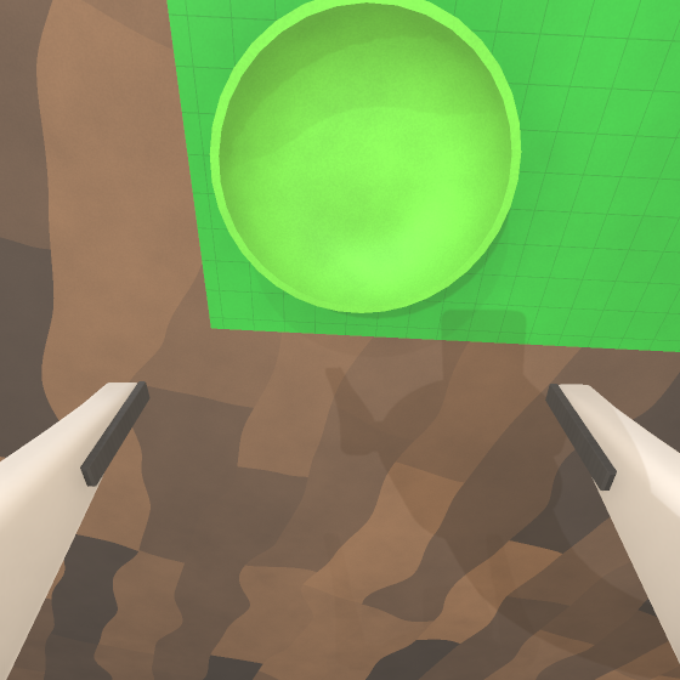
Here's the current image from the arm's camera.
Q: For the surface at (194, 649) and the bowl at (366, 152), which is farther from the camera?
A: It would be the surface at (194, 649).
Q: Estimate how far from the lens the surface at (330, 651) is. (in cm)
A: 41 cm from the camera.
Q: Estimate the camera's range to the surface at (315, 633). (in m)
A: About 0.39 m from the camera.
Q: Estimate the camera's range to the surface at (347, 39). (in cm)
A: Around 14 cm.
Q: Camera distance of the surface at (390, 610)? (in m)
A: I'd say 0.37 m.
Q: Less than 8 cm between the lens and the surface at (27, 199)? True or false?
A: False.
